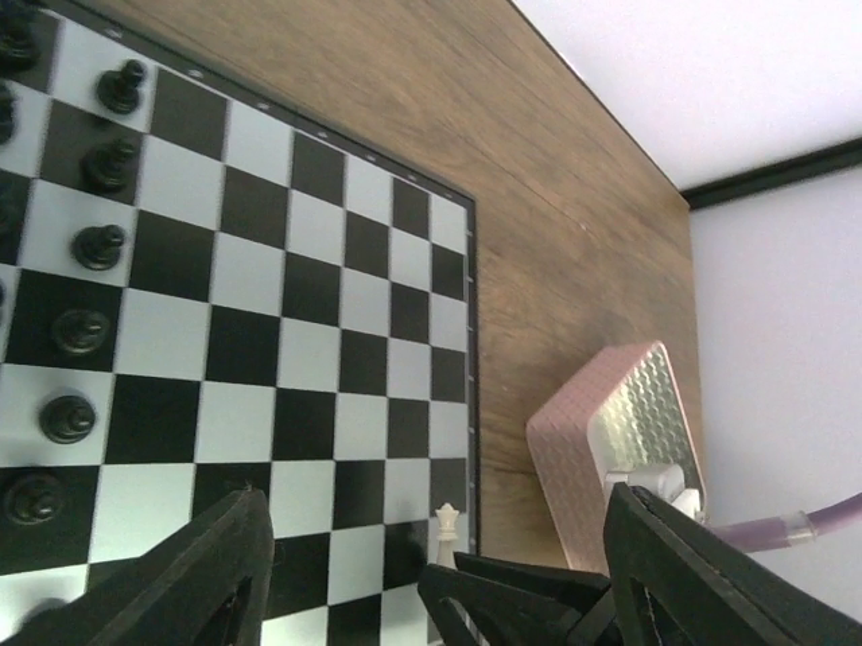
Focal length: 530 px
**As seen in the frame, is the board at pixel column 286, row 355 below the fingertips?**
No.

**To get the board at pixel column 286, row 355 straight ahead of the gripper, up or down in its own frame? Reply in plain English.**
For pointing at the board at pixel column 286, row 355, the required vertical shift in the gripper frame is down.

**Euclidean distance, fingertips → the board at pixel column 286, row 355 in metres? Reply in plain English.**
The straight-line distance between the gripper tips and the board at pixel column 286, row 355 is 0.158 meters.

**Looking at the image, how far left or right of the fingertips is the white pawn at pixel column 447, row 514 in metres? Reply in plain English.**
Lining my fingers up with the white pawn at pixel column 447, row 514 takes a sideways move of 0.005 meters to the right.

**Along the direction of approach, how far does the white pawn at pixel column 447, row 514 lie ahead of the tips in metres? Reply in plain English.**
The approach-axis offset between the TCP and the white pawn at pixel column 447, row 514 is 0.136 meters.

